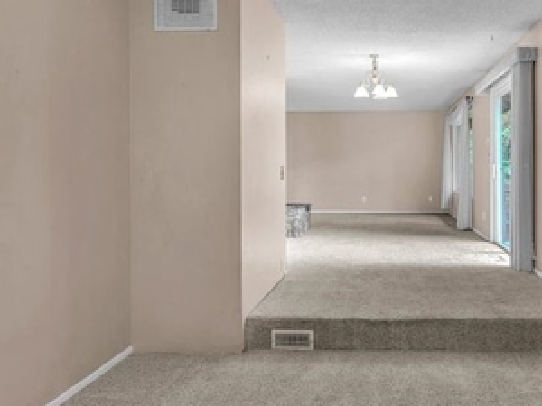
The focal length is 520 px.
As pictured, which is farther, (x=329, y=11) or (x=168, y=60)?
(x=329, y=11)

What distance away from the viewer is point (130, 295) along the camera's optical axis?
3.62 m

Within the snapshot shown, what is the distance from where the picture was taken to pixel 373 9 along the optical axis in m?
4.26

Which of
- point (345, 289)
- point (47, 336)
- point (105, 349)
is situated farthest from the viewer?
point (345, 289)

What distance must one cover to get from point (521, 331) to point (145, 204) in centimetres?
260

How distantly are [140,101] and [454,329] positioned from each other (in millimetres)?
2536

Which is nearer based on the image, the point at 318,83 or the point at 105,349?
the point at 105,349

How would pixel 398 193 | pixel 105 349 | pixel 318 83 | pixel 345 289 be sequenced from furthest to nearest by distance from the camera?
1. pixel 398 193
2. pixel 318 83
3. pixel 345 289
4. pixel 105 349

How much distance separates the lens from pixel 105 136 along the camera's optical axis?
3311 mm

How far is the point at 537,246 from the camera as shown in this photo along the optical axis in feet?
15.2

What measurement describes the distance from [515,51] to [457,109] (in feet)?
14.7

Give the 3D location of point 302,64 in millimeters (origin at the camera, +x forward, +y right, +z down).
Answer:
(6660, 444, -1784)

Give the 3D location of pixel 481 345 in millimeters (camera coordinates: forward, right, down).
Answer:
(3250, 1396, 947)

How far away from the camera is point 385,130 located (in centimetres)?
1149

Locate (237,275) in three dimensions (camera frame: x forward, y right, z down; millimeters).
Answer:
(3497, -187, 468)

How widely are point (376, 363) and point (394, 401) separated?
560mm

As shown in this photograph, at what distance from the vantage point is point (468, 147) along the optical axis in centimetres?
852

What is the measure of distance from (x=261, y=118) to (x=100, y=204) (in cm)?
135

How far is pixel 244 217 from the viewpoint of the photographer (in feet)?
11.7

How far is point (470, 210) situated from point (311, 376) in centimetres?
620

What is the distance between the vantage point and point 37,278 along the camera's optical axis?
276 cm

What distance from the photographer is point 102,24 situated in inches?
128

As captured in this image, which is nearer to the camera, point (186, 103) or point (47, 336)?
point (47, 336)
